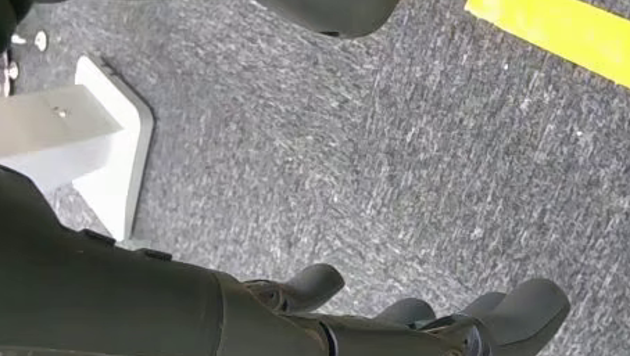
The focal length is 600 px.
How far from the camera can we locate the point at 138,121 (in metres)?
1.082

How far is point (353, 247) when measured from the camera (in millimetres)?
770

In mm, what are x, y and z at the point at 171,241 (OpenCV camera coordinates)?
(-246, 111, 1099)

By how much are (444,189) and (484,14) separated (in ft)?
0.635

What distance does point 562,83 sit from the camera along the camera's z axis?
0.535 metres

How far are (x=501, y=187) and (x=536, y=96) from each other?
10.2cm

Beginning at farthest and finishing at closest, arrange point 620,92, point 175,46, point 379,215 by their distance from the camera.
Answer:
point 175,46 → point 379,215 → point 620,92

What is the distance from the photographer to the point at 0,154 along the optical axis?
99.3 cm

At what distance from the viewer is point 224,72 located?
0.921 metres

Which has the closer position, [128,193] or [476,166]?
[476,166]

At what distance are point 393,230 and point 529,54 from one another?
0.883 ft

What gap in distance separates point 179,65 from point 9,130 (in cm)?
29.1

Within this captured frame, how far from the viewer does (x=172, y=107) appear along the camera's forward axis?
1.036 metres

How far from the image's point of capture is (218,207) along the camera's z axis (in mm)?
980

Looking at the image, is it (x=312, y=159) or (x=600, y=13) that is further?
(x=312, y=159)

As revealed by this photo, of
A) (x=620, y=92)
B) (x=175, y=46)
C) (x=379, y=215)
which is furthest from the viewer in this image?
(x=175, y=46)

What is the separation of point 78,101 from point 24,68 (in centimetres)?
43.0

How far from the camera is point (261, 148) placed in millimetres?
879

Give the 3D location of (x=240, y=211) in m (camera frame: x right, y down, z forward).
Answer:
(-0.108, 0.050, 0.937)

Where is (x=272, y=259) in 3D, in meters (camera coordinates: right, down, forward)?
(-0.058, 0.119, 0.896)

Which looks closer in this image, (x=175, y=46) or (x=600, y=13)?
(x=600, y=13)

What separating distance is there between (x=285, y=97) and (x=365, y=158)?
163mm

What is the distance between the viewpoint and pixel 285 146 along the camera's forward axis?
0.841 metres
